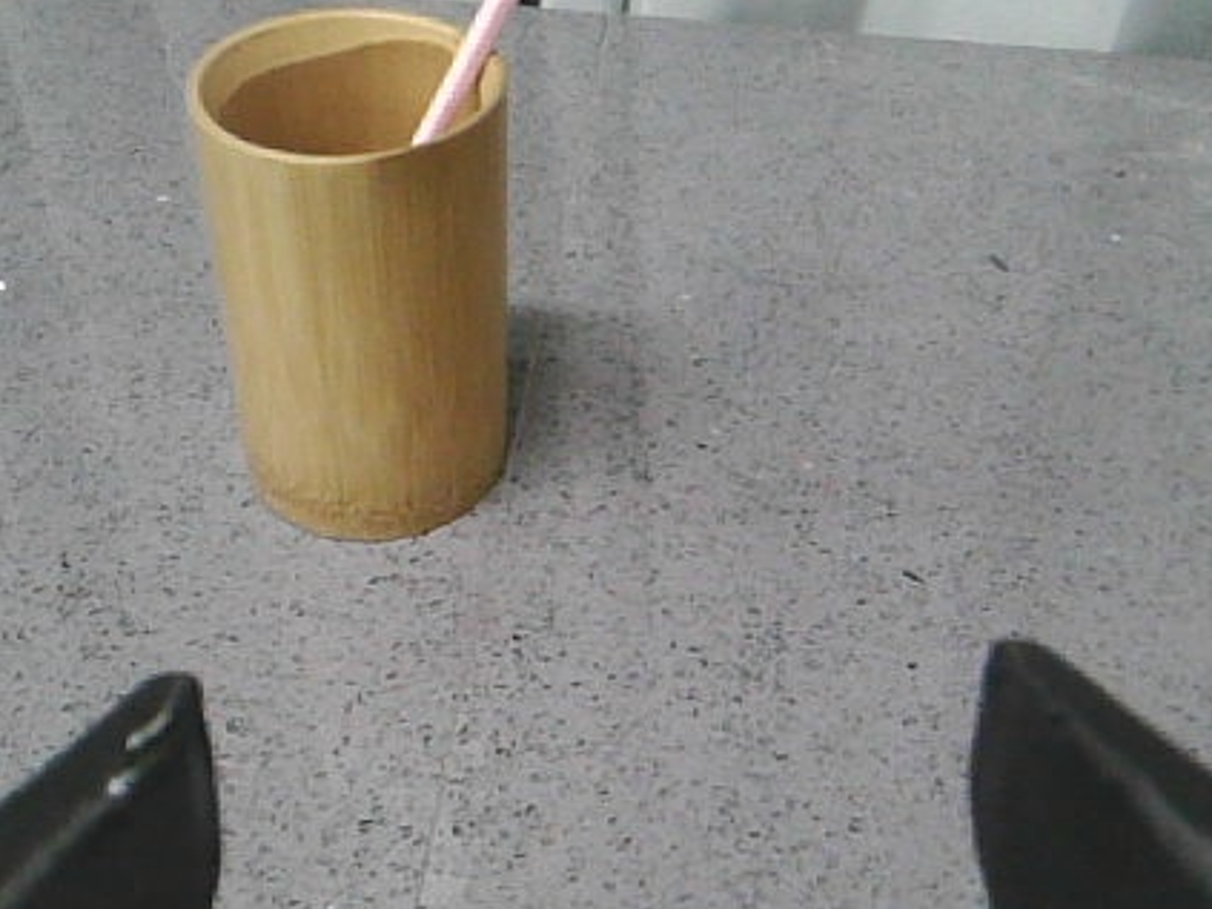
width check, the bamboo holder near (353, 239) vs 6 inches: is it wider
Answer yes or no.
No.
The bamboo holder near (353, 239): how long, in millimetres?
close to 148 millimetres
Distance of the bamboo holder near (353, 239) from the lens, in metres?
Roughly 0.339 metres.
